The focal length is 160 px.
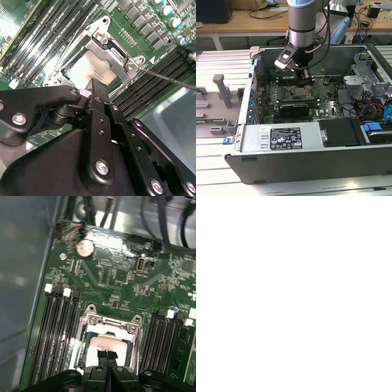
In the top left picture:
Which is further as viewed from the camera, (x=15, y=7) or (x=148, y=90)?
(x=148, y=90)

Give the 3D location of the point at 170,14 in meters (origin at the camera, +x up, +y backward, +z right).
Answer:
(0.080, -0.159, 0.069)

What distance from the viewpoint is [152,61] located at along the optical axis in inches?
7.20

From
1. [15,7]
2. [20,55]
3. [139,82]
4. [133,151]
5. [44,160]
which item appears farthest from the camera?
[139,82]

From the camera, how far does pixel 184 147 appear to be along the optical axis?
0.533ft

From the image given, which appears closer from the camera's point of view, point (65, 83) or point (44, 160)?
point (44, 160)

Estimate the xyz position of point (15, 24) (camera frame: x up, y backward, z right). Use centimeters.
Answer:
(7.3, -15.2, -8.1)

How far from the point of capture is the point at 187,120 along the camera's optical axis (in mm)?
177

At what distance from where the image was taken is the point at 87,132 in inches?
3.29

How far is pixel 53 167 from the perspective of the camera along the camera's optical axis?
0.205ft

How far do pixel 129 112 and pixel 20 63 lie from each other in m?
0.14

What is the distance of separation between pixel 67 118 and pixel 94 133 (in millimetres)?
40

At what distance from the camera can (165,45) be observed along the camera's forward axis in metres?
0.17

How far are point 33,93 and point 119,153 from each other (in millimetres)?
59

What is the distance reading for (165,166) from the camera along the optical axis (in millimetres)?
101

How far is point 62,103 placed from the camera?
4.20 inches

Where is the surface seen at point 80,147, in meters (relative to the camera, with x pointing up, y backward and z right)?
(-0.024, -0.079, -0.009)

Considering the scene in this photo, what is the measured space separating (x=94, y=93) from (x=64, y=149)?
0.259ft

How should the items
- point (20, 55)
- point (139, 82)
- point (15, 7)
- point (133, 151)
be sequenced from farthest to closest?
point (139, 82), point (20, 55), point (15, 7), point (133, 151)

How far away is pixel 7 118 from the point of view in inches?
2.62

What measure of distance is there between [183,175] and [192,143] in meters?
0.08

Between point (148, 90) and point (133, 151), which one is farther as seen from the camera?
point (148, 90)

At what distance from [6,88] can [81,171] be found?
16.6 centimetres
